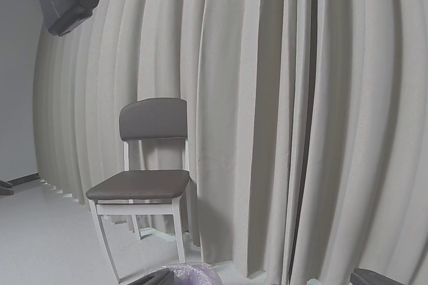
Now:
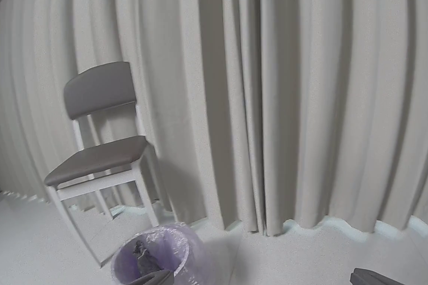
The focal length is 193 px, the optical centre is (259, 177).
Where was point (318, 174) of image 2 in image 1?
[350, 240]
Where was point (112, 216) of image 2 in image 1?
[140, 236]
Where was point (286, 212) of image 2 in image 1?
[312, 272]
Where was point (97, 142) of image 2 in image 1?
[142, 167]
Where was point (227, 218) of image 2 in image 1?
[252, 266]
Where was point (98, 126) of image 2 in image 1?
[147, 152]
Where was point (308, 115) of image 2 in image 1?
[348, 181]
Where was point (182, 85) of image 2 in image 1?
[232, 134]
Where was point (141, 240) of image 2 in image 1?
[166, 273]
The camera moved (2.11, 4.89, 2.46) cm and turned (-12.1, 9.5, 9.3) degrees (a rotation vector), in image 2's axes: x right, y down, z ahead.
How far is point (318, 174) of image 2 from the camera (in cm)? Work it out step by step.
In image 1: (350, 240)
Lens distortion: too large to triangulate
Depth ≈ 73.2 cm
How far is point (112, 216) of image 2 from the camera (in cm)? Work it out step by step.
In image 1: (140, 236)
Lens distortion: too large to triangulate
Depth ≈ 94.5 cm
